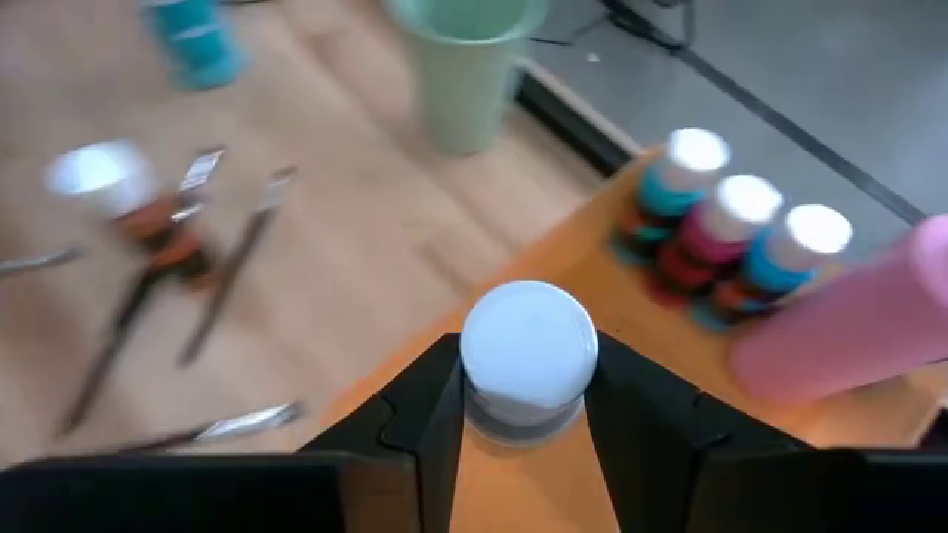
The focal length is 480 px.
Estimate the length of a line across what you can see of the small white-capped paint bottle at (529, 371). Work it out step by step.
Actual size ≈ 3.7 cm
Edge pixels: (529, 282), (529, 446)
Size in pixels = 446 - 282 = 164 px
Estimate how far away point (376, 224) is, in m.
0.32
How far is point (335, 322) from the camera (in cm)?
28.8
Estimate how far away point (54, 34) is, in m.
0.38
